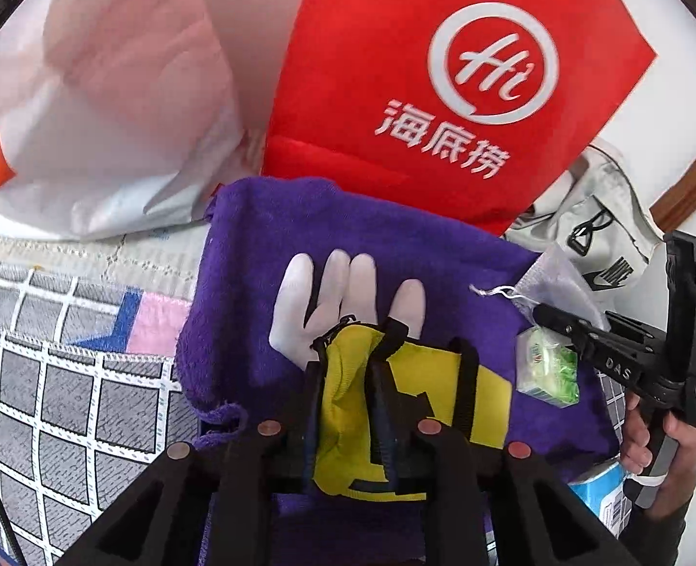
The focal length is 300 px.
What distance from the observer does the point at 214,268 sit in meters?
0.134

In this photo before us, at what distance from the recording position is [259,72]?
159mm

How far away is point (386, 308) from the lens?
0.194 m

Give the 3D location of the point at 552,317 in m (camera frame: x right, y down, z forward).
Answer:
(0.167, 0.027, 0.201)

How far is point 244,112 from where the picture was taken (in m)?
0.181

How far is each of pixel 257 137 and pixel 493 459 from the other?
0.766 ft

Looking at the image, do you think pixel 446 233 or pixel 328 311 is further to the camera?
pixel 446 233

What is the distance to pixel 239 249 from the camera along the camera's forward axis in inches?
5.98

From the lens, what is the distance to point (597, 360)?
14.2 centimetres

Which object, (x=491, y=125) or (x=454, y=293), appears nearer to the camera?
(x=491, y=125)

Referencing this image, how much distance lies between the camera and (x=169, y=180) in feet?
0.455

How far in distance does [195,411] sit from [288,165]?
16.7 centimetres

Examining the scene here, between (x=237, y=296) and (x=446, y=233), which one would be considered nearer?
(x=237, y=296)

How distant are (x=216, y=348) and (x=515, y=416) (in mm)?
215

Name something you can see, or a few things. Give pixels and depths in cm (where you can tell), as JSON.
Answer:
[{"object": "red bag", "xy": [400, 80], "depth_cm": 14.1}, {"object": "white plastic bag", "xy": [124, 104], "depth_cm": 8.0}, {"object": "yellow pouch", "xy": [352, 424], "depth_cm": 10.1}, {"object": "white glove", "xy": [347, 288], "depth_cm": 17.7}, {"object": "checked bedcover", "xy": [61, 371]}, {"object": "purple towel", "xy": [264, 259], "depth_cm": 16.7}]

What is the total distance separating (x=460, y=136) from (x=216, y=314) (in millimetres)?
179

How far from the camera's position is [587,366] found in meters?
0.221

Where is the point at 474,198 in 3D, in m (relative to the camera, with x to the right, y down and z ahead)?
(0.101, -0.068, 0.217)
